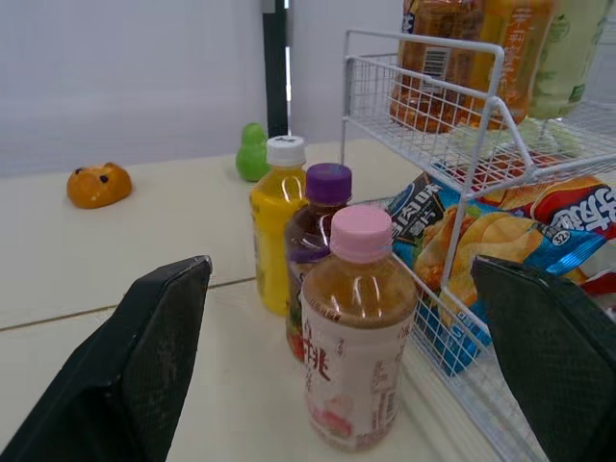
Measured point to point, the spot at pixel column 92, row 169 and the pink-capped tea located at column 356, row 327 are 0.501 m apart.
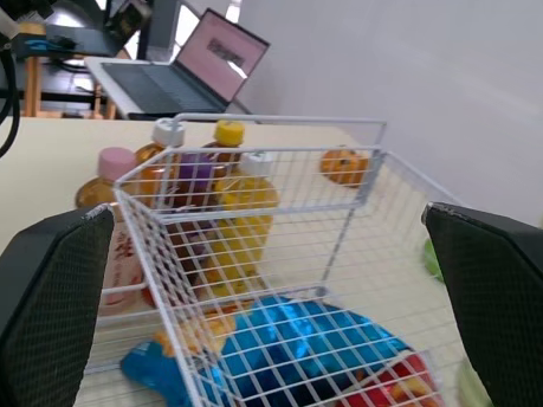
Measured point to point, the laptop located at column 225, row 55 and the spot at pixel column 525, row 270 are 1.170 m apart.
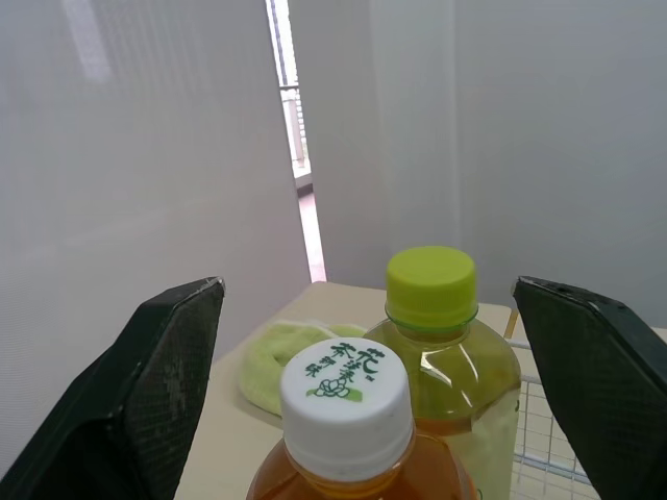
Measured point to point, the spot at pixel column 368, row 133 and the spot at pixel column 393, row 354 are 0.749 m apart.
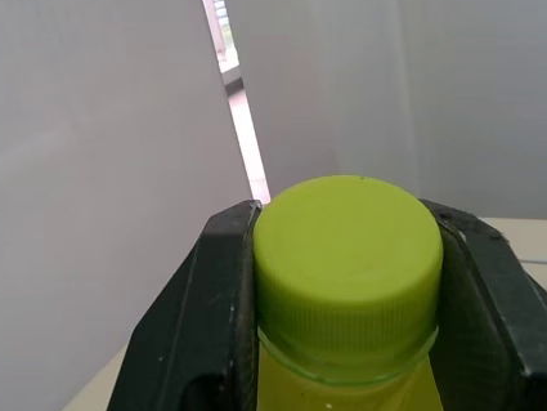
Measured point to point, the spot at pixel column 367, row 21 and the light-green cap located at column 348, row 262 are 0.850 m apart.
